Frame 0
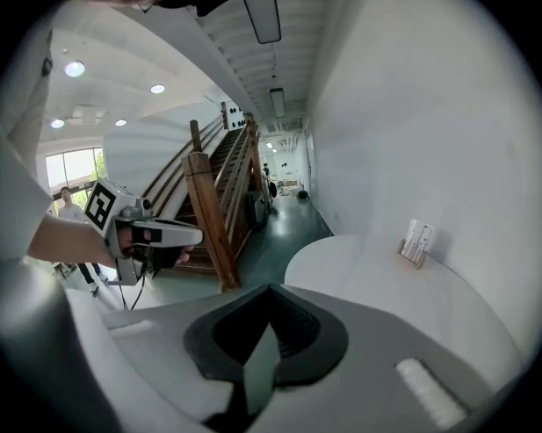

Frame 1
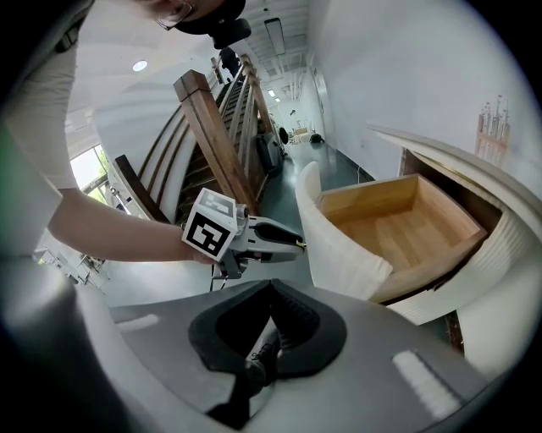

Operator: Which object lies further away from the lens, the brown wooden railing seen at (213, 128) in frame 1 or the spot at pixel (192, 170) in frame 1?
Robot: Farther: the spot at pixel (192, 170) in frame 1
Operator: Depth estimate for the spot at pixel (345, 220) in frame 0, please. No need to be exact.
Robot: That's 1.4 m.
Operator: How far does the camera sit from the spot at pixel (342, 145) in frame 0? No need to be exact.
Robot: Looks like 1.2 m.
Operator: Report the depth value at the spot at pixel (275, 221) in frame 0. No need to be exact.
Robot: It's 3.0 m away.
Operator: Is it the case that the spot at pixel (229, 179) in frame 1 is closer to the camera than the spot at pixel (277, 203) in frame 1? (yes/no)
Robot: Yes
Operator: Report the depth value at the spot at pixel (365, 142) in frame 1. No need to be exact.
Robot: 1.1 m from the camera.
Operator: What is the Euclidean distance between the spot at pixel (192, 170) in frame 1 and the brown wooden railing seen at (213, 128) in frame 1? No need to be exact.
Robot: 1.7 m
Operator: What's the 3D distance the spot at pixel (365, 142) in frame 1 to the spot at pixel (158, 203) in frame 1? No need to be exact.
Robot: Roughly 2.8 m.
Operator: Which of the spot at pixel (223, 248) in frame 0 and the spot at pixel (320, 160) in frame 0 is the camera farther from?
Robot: I think the spot at pixel (320, 160) in frame 0.
